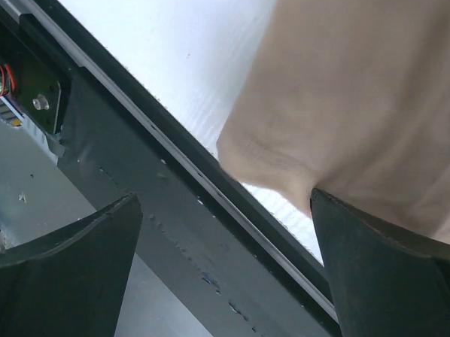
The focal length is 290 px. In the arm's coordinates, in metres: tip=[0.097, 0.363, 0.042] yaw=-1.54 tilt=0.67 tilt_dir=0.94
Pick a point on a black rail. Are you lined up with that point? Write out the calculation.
Black rail: pixel (175, 203)
Where the gripper would land if lowered vertically: (245, 179)
Error right in the picture ≈ -0.063 m
Error up in the picture ≈ -0.046 m
Picture right, in the arm's axes = (cos(yaw), sin(yaw)) = (cos(-1.54), sin(-1.54)) = (0.031, -1.000)
Picture up, in the arm's axes = (-sin(yaw), cos(yaw)) = (1.000, 0.031)
Move = error right × picture right + error up × picture up = -0.063 × (0.031, -1.000) + (-0.046) × (1.000, 0.031) = (-0.048, 0.062) m
Goal = tip + move = (0.097, 0.363) + (-0.048, 0.062) = (0.049, 0.425) m
Distance to move = √((-0.048)² + 0.062²) = 0.078 m
Lined up (within 0.02 m)? 0.078 ≥ 0.02, so no
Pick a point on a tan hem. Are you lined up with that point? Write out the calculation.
Tan hem: pixel (378, 75)
Where the gripper would land if lowered vertically: (245, 179)
Error right in the picture ≈ 0.055 m
Error up in the picture ≈ 0.061 m
Picture right, in the arm's axes = (cos(yaw), sin(yaw)) = (cos(-1.54), sin(-1.54)) = (0.031, -1.000)
Picture up, in the arm's axes = (-sin(yaw), cos(yaw)) = (1.000, 0.031)
Move = error right × picture right + error up × picture up = 0.055 × (0.031, -1.000) + 0.061 × (1.000, 0.031) = (0.063, -0.053) m
Goal = tip + move = (0.097, 0.363) + (0.063, -0.053) = (0.160, 0.310) m
Distance to move = √(0.063² + (-0.053)²) = 0.082 m
Lined up (within 0.02 m)? 0.082 ≥ 0.02, so no
